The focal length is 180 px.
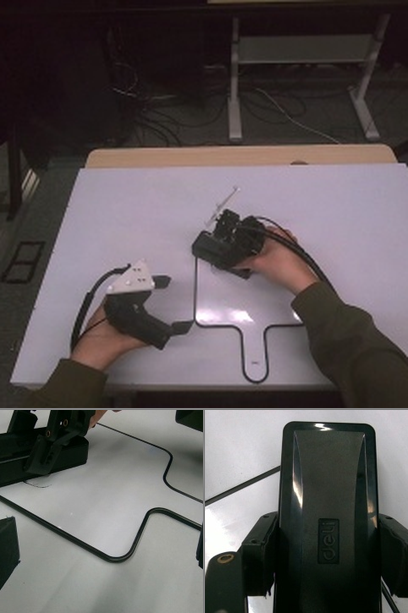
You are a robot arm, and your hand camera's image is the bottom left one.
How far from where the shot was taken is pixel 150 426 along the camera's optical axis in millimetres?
334

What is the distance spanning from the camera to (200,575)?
0.162 metres

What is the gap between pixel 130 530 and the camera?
0.176 meters

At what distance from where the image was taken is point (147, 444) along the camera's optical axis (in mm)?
284

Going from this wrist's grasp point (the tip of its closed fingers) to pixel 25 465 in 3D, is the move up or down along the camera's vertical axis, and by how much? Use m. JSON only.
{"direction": "up", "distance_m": 0.052}

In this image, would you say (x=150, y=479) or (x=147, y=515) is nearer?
(x=147, y=515)

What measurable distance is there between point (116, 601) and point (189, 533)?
0.105 metres

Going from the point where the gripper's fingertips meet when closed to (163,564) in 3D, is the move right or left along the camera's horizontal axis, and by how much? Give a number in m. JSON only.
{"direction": "right", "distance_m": 0.050}

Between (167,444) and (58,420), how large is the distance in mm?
212

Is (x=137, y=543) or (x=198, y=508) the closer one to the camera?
(x=137, y=543)

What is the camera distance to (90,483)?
0.208 m

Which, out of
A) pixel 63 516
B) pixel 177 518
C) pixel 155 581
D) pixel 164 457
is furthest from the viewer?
pixel 164 457

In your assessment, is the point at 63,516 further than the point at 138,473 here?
No

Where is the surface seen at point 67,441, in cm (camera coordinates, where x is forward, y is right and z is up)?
(16.4, -3.1, 6.3)

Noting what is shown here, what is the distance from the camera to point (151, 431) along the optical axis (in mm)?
322

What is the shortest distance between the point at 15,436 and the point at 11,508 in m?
0.078

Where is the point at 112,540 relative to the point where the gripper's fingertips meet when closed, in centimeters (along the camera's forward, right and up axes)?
(5.2, 0.6, -1.9)

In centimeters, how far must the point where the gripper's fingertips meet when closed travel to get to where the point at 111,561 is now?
5.3

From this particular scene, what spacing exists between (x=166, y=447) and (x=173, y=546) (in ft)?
0.593

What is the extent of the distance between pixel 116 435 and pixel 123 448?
0.119 ft

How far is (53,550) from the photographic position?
5.97 inches

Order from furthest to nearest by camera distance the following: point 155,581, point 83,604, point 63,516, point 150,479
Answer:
point 150,479 → point 63,516 → point 155,581 → point 83,604

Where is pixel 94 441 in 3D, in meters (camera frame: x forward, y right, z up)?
(0.263, -0.011, 0.100)

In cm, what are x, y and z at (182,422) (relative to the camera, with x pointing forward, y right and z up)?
(22.7, 9.8, 10.9)

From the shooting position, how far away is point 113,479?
219 mm

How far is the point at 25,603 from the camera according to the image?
12.4cm

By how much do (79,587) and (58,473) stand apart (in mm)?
129
